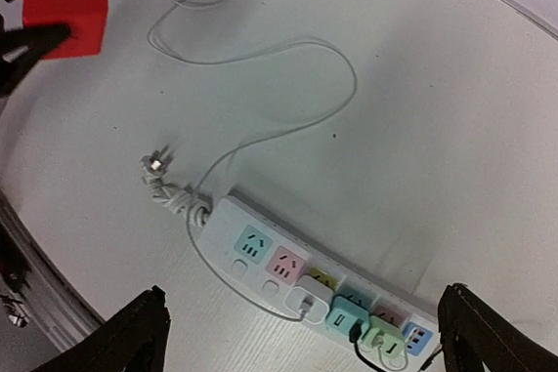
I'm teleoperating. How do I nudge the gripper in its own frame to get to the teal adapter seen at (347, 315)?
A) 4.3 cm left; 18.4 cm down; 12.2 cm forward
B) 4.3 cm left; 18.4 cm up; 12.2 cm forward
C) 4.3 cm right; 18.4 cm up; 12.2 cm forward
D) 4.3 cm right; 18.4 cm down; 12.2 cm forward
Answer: D
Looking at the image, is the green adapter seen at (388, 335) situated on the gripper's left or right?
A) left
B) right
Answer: B
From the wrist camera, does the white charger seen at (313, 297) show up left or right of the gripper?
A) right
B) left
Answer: A
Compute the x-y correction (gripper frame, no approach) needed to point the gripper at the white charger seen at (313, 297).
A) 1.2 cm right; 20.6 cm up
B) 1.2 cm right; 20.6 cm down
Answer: B
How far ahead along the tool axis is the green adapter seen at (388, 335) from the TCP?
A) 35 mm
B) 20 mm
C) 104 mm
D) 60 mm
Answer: C
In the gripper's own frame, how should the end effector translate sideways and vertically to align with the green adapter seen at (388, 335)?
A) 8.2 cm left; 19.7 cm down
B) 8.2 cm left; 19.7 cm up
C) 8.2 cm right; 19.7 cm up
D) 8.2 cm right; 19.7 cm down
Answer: D
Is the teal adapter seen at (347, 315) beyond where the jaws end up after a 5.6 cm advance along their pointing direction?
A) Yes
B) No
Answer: A
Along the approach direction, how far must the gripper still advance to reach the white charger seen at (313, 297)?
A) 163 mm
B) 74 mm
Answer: A
